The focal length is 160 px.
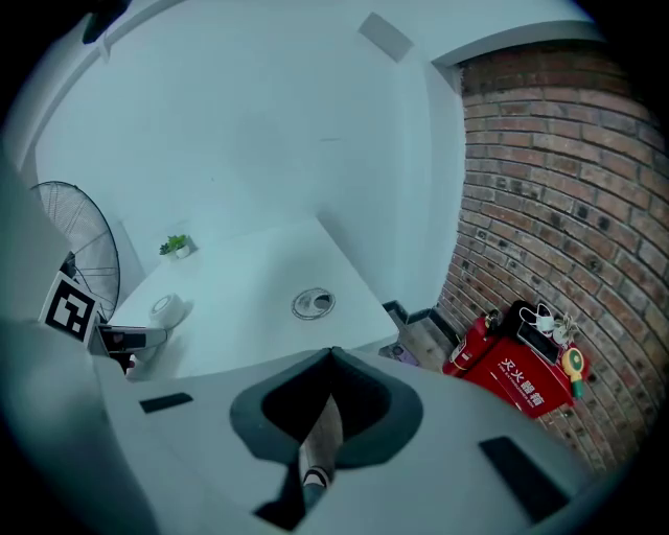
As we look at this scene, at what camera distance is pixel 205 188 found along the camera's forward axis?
1.491ft

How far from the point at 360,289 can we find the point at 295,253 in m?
0.21

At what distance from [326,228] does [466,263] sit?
2.243 feet

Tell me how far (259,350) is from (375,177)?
71.1 centimetres

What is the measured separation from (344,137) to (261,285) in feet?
1.98

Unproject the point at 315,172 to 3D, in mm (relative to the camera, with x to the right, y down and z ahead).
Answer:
(-75, -377, 540)

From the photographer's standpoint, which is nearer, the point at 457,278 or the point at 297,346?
the point at 297,346

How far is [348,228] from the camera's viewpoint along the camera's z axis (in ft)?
2.27

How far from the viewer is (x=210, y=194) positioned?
47.3 centimetres

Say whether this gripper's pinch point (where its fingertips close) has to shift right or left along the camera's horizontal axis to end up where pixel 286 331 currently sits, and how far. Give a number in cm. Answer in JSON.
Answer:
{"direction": "left", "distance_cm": 5.3}

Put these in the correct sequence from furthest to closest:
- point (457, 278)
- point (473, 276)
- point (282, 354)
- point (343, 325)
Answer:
point (457, 278) → point (473, 276) → point (343, 325) → point (282, 354)

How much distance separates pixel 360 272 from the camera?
840 mm

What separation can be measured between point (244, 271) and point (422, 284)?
0.82 m

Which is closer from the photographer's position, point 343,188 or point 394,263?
point 343,188

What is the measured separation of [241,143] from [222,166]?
0.11 m

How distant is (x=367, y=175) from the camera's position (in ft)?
1.93

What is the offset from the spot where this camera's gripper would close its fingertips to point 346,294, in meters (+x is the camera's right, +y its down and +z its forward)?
(0.024, -0.019, 0.128)

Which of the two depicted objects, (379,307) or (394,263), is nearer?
(379,307)

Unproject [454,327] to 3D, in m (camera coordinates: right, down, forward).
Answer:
(0.698, 0.326, 0.765)

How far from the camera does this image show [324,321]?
7.69 inches

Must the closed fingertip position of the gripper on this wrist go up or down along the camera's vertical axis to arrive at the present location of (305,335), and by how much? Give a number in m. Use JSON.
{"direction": "down", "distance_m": 0.024}

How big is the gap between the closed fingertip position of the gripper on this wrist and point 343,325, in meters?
0.08

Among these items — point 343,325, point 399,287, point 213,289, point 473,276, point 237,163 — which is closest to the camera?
point 343,325

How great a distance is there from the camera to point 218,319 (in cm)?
21.5

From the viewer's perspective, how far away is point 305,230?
50.8 centimetres

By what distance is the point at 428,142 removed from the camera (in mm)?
441

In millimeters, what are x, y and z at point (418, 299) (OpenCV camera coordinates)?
(484, 159, 841)
